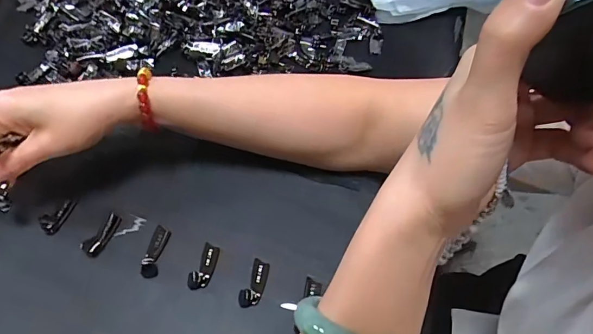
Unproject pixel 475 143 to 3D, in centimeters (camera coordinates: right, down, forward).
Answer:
(6.6, -0.9, 15.7)

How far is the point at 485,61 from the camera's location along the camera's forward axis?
0.483 ft

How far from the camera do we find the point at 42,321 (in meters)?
0.297

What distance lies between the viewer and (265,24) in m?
0.482

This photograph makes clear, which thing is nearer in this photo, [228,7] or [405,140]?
[405,140]

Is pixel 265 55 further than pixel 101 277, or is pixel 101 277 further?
pixel 265 55

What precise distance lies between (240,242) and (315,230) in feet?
0.203

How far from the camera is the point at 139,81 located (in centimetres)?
31.9

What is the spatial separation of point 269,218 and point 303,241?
3.4 cm

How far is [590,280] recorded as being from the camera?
214 millimetres

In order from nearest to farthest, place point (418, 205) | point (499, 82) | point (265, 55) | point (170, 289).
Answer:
1. point (499, 82)
2. point (418, 205)
3. point (170, 289)
4. point (265, 55)

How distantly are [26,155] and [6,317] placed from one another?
11.4 cm

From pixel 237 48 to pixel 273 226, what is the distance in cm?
21.6

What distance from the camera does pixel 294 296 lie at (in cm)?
31.6

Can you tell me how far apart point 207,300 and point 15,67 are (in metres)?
0.332

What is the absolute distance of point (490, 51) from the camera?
145mm

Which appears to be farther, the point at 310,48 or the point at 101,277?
the point at 310,48

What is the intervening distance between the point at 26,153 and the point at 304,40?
301 millimetres

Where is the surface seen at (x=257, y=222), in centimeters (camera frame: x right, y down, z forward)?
(-3.3, 4.6, 35.0)

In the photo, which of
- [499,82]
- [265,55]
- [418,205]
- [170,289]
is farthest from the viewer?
[265,55]

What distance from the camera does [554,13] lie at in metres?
0.139

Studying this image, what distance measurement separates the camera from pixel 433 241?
0.184 m

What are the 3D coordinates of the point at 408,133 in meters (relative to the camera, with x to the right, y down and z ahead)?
(0.089, -0.027, 0.338)
